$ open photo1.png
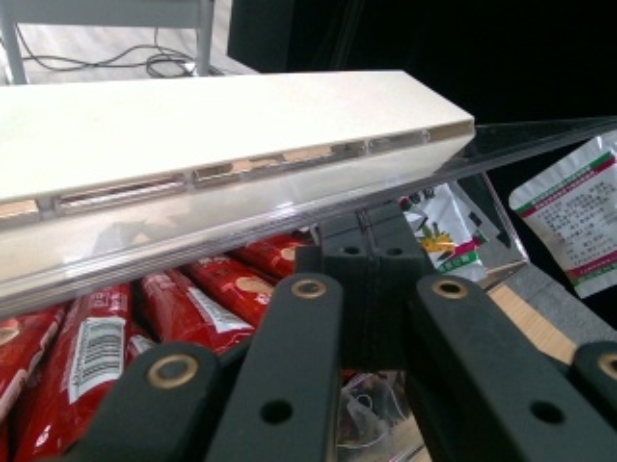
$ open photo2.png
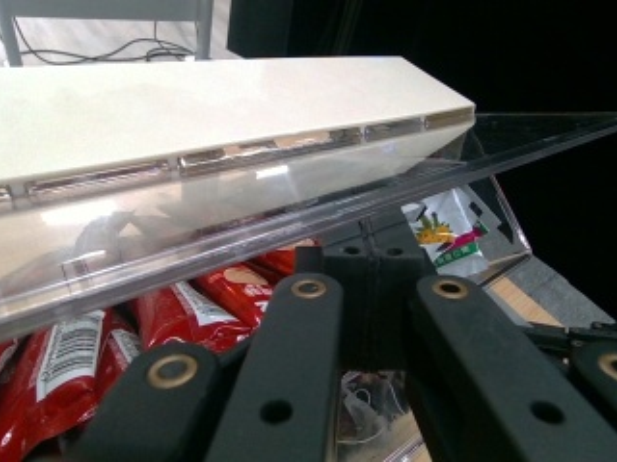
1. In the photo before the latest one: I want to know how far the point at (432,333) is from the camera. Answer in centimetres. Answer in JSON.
{"result_cm": 6.9}
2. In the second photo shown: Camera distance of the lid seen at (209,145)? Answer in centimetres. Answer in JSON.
{"result_cm": 15.2}
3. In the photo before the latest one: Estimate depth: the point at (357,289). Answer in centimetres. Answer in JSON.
{"result_cm": 9.0}
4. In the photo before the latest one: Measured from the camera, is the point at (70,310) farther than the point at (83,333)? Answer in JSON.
{"result": true}
